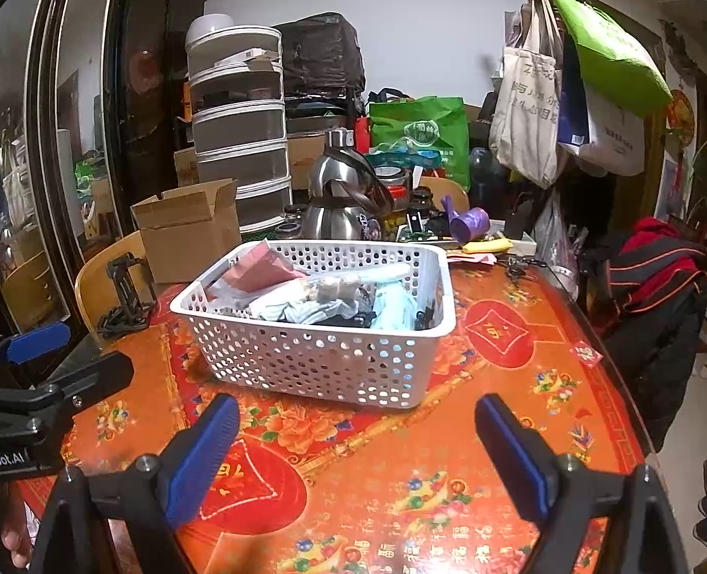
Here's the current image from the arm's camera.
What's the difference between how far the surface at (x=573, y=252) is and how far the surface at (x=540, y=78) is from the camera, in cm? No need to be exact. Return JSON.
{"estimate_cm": 19}

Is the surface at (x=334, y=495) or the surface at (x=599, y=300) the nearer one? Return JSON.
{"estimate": "surface at (x=334, y=495)"}

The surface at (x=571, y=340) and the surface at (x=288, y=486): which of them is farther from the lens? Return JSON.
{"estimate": "surface at (x=571, y=340)"}

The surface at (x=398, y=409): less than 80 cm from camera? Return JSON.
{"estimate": true}

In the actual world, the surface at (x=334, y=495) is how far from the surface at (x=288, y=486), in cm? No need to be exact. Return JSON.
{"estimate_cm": 5}

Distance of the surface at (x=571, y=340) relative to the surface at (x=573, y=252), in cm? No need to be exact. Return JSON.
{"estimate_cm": 52}

